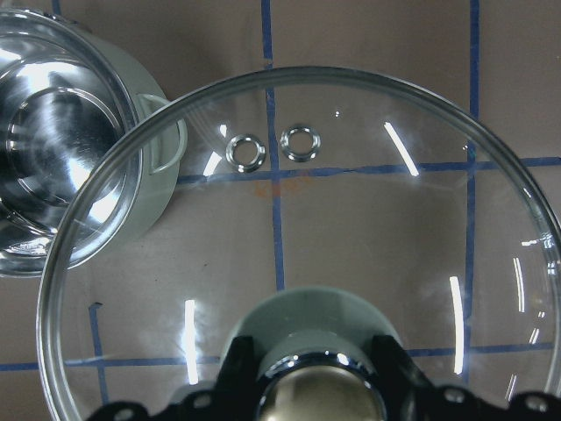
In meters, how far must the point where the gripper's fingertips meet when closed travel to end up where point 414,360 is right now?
0.41

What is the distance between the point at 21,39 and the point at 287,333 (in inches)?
15.52

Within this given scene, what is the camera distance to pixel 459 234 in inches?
19.02

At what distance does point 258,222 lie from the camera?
19.70 inches

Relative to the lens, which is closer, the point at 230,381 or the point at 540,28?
the point at 230,381

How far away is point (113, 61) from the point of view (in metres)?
0.36

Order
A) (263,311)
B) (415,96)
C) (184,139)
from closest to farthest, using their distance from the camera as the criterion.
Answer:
1. (263,311)
2. (415,96)
3. (184,139)

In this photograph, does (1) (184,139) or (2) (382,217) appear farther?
(2) (382,217)

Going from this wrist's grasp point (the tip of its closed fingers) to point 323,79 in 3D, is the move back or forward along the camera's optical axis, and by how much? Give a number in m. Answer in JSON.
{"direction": "forward", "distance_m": 0.022}

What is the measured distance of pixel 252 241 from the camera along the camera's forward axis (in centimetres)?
50.5

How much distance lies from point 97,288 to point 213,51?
1.075 feet

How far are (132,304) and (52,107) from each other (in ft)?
0.83

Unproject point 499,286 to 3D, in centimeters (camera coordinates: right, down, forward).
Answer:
(25.4, 8.9, 47.7)

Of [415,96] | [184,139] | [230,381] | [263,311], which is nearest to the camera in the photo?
[230,381]

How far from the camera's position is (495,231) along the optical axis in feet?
1.55

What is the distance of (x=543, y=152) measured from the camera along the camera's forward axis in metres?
0.48

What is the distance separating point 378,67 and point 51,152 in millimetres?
381

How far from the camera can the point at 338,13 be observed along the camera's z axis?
0.46m

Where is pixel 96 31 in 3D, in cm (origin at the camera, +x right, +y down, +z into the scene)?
(-21.6, -20.9, 47.3)

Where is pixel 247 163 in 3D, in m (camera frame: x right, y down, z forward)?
(-0.020, -0.028, 0.239)

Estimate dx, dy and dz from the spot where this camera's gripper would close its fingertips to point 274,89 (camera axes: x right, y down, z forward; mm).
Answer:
(-15, -114, 29)

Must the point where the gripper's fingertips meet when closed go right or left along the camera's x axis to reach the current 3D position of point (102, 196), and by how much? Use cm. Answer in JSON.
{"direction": "left", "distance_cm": 9.4}

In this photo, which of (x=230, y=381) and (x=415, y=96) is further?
(x=415, y=96)

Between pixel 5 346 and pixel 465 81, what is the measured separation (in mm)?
669

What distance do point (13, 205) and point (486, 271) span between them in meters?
0.54

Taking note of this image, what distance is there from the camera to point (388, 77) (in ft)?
0.59

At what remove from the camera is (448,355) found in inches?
19.92
